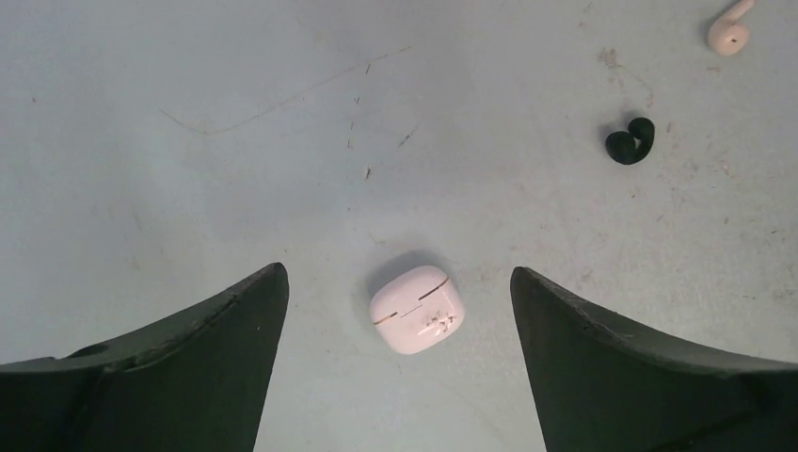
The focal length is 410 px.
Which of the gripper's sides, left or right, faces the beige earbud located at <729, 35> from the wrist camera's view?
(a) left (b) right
(b) right
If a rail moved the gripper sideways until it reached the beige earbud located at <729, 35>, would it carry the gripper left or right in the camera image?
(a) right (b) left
(a) right
